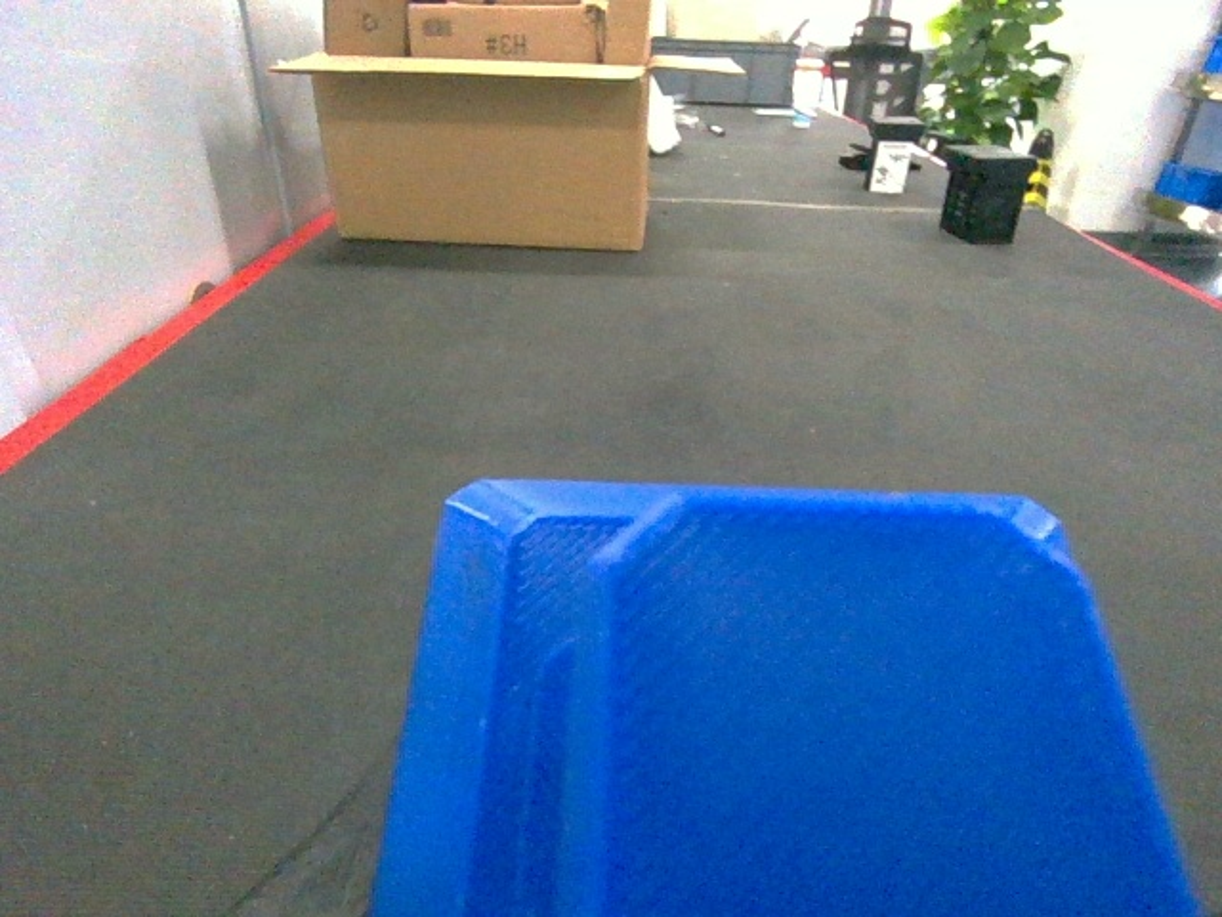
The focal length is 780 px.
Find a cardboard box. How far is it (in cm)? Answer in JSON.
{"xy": [566, 33], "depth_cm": 102.3}
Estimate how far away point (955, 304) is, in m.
1.002
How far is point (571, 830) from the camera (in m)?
0.066
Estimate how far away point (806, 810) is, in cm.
7.1
